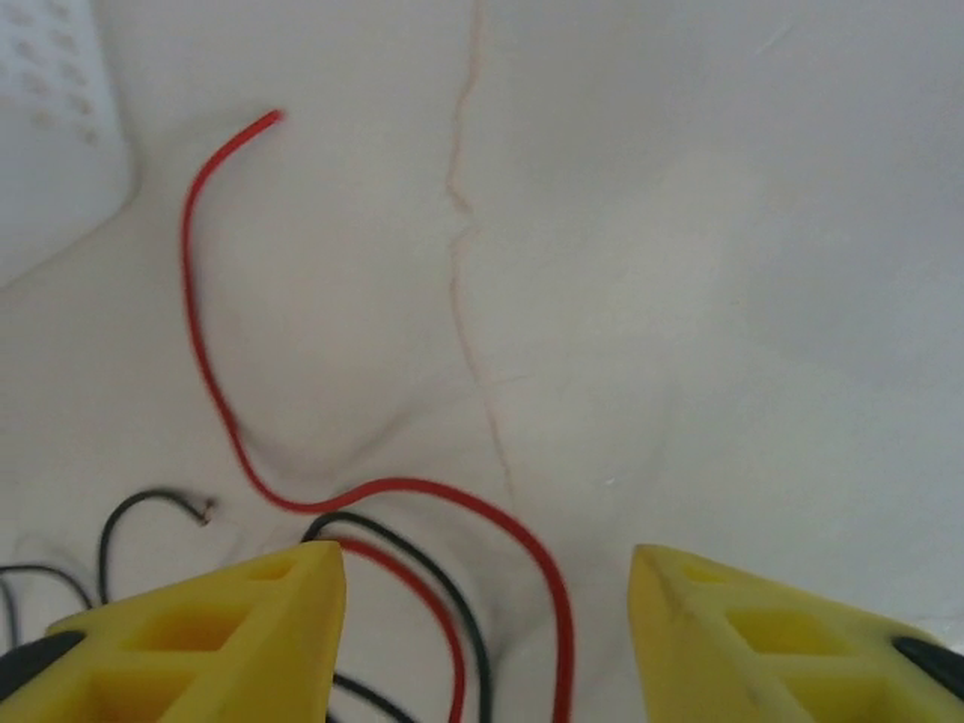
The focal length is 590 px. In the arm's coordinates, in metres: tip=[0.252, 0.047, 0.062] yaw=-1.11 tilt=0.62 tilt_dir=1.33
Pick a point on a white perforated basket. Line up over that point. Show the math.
White perforated basket: at (76, 136)
Going straight down, the gripper lands at: (589, 492)
Gap right in the image ≈ -0.157 m
Gap up in the image ≈ 0.096 m
Image right, in the arm's axes = (cos(yaw), sin(yaw)) = (cos(-1.11), sin(-1.11)) = (0.445, -0.896)
Image up, in the arm's axes = (-sin(yaw), cos(yaw)) = (0.896, 0.445)
Move = gap right × image right + gap up × image up = -0.157 × (0.445, -0.896) + 0.096 × (0.896, 0.445) = (0.016, 0.183) m
Target = tip + move = (0.252, 0.047) + (0.016, 0.183) = (0.268, 0.230) m
Length of the move = √(0.016² + 0.183²) = 0.184 m
Already lined up (within 0.02 m)? 0.184 ≥ 0.02, so no
